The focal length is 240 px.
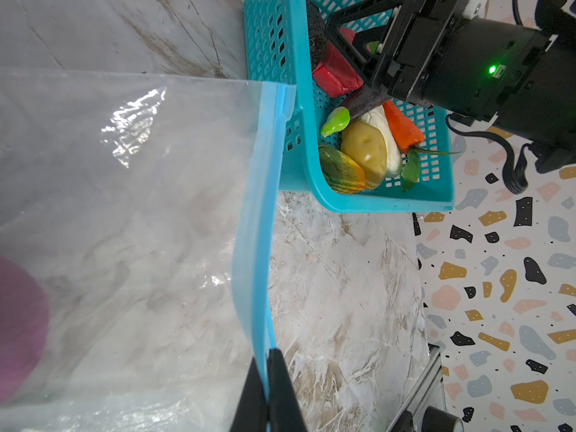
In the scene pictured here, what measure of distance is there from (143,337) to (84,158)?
0.127 metres

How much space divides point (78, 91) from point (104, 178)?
5.7 cm

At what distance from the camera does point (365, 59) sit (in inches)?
8.75

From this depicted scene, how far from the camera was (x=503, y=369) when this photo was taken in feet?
1.833

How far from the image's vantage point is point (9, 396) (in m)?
0.118

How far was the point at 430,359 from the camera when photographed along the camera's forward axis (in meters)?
0.583

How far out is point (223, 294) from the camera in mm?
220

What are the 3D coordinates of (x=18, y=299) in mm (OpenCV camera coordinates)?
(-158, 45, 125)

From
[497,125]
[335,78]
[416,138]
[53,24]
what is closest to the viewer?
[53,24]

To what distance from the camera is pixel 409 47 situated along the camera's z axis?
0.641ft

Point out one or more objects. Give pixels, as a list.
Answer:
- basket [384,198]

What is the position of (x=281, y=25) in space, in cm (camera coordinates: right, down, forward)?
(-0.6, -13.9, 19.8)

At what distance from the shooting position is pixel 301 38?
179 millimetres

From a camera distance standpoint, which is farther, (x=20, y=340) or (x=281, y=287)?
(x=281, y=287)

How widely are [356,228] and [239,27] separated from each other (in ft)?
0.967

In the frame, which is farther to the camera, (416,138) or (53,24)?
(416,138)

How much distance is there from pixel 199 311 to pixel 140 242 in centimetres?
7.4

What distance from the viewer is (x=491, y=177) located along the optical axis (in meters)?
0.541
